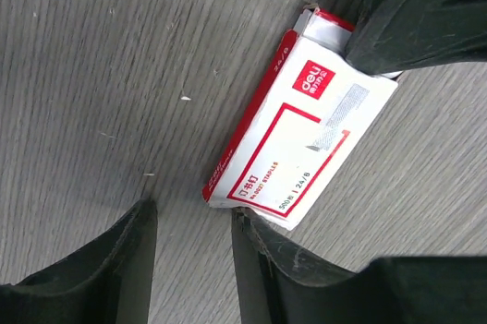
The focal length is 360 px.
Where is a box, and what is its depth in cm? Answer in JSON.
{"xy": [313, 105], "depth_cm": 11.8}
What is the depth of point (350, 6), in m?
0.113
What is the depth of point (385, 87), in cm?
11.4
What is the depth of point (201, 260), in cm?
16.9
